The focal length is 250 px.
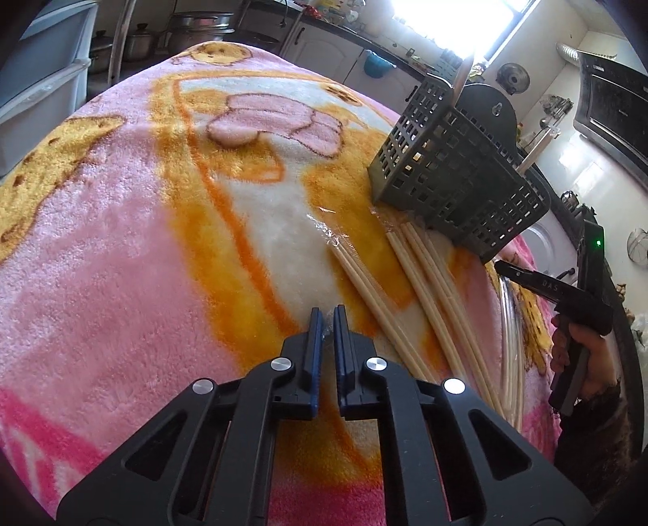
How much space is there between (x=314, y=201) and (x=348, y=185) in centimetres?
4.9

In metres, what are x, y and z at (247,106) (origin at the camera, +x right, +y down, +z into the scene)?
(-0.079, -0.159, 0.218)

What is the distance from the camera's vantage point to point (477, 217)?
0.212 meters

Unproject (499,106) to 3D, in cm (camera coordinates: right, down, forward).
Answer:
(18.7, -16.2, 17.7)

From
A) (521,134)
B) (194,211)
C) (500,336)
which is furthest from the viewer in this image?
(521,134)

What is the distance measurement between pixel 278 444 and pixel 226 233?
0.105 meters

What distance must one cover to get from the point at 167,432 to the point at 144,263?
0.078 m

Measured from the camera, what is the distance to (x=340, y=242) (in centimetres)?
15.8

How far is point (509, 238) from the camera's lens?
8.91 inches

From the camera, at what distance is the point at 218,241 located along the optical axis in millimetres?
120

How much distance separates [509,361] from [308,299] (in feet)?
0.680

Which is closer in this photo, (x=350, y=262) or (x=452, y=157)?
(x=350, y=262)

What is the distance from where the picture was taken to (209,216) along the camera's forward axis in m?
0.126

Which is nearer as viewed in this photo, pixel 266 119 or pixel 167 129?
pixel 167 129

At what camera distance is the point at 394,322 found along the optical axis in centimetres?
13.7

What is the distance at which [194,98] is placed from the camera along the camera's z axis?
189 millimetres

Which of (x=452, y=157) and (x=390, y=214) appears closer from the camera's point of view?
(x=452, y=157)

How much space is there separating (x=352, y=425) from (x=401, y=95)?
1577 mm

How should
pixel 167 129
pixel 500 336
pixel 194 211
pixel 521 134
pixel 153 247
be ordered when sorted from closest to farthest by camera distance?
pixel 153 247 < pixel 194 211 < pixel 167 129 < pixel 500 336 < pixel 521 134

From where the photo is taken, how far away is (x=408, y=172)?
0.615ft

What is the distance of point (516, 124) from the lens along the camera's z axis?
0.612 feet

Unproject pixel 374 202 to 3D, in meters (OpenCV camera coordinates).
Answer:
(0.044, -0.048, 0.207)

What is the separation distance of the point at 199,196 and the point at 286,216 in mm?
55
